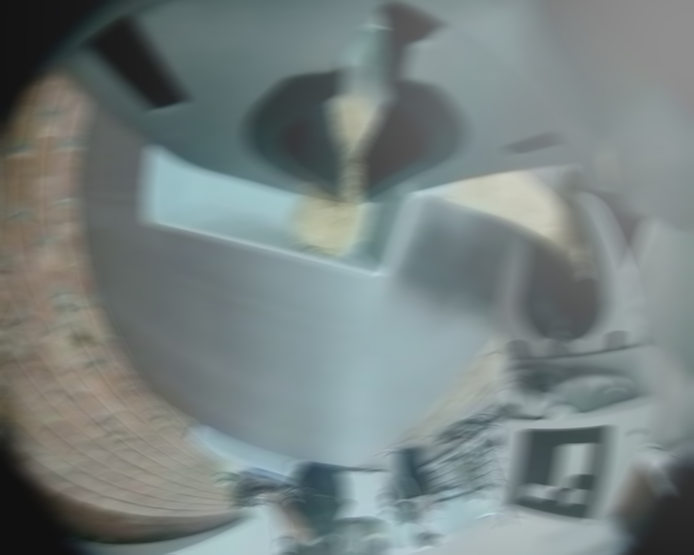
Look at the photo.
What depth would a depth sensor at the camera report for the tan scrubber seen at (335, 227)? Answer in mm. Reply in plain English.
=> About 117 millimeters from the camera.
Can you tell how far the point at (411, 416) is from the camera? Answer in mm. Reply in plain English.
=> Roughly 229 millimeters from the viewpoint.
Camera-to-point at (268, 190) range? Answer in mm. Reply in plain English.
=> Close to 121 millimeters.
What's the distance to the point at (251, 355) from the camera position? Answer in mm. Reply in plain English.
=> Roughly 185 millimeters.
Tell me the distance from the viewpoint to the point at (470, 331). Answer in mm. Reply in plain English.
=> Looks like 164 millimeters.
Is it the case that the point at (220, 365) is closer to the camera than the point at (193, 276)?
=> no
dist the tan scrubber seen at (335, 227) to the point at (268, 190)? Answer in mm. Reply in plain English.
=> ~63 millimeters
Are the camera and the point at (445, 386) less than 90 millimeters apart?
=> no
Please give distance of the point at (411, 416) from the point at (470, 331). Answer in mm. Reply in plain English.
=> That's roughly 190 millimeters.
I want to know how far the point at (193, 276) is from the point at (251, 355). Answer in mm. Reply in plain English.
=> The distance is about 113 millimeters.
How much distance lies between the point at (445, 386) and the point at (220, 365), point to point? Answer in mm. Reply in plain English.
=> Roughly 326 millimeters in a straight line.
